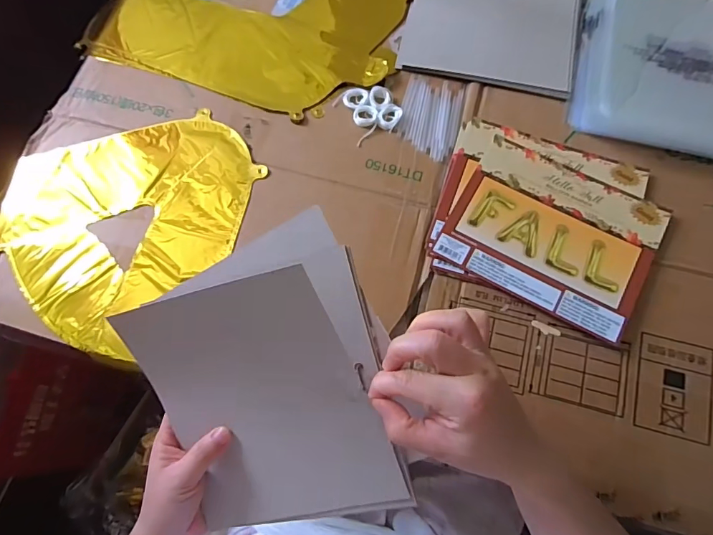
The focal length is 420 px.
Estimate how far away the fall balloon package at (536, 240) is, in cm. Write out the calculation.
Edges: (459, 197), (645, 279)
Physical size ≈ 21.0 cm
Size in the image = √((645 − 459)² + (279 − 197)²) = 203 px
Depth = focal length × physical size / size in the image = 420 × 21.0 / 203 = 43.4 cm
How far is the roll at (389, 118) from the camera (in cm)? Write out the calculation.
Edges: (390, 103), (390, 131)
Physical size ≈ 3.1 cm
Size in the image = 131 − 103 = 28 px
Depth = focal length × physical size / size in the image = 420 × 3.1 / 28 = 46.5 cm
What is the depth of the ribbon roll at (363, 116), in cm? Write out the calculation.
Edges: (352, 115), (377, 115)
Physical size ≈ 2.8 cm
Size in the image = 377 − 352 = 25 px
Depth = focal length × physical size / size in the image = 420 × 2.8 / 25 = 47.0 cm
